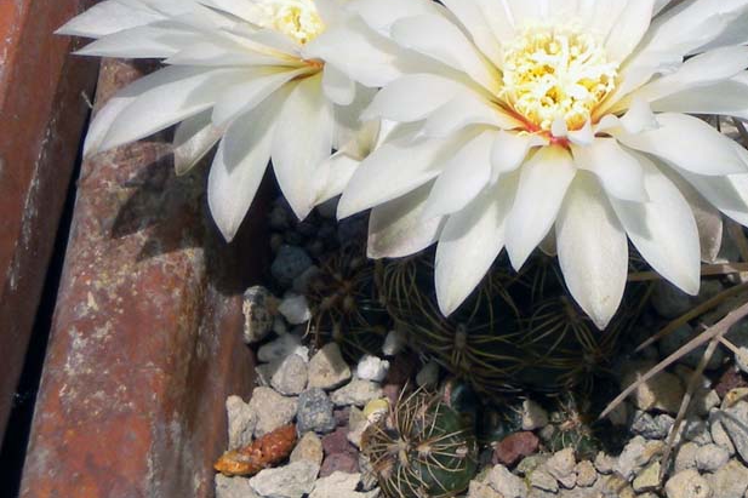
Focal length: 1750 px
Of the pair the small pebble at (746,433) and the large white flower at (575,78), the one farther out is the small pebble.
